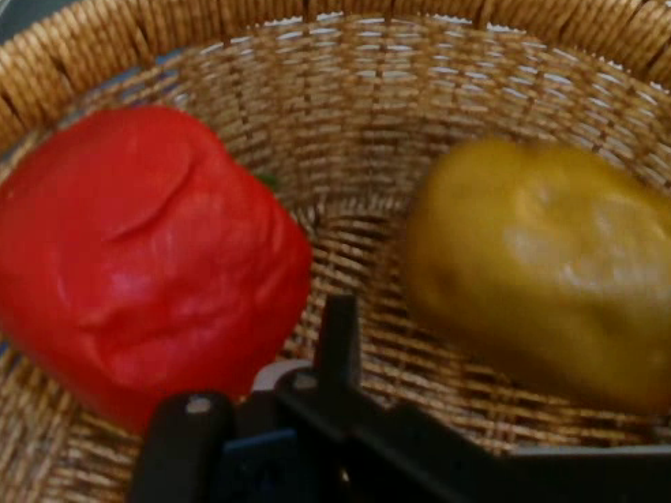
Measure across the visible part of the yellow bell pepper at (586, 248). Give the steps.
Real span: about 5.9 cm
Edge pixels: (516, 379), (627, 174)
Apparent span = sqrt((627 - 516)^2 + (379 - 174)^2) = 233 px
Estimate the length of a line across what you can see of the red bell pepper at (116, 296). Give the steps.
Real span: about 6.0 cm
Edge pixels: (49, 371), (236, 164)
Apparent span = sqrt((236 - 49)^2 + (371 - 164)^2) = 279 px
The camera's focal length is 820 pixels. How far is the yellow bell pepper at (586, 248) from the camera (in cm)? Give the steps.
Depth = focal length * real span / apparent span = 820 * 5.9 / 233 = 20.8 cm
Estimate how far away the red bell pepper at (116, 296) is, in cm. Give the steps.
Depth = focal length * real span / apparent span = 820 * 6.0 / 279 = 17.6 cm
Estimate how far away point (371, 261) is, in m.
0.252
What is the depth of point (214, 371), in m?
0.182
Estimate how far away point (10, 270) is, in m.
0.176
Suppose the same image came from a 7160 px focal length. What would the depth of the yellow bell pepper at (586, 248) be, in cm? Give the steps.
Depth = focal length * real span / apparent span = 7160 * 5.9 / 233 = 181.3 cm
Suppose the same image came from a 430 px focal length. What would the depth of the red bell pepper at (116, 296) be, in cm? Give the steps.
Depth = focal length * real span / apparent span = 430 * 6.0 / 279 = 9.2 cm
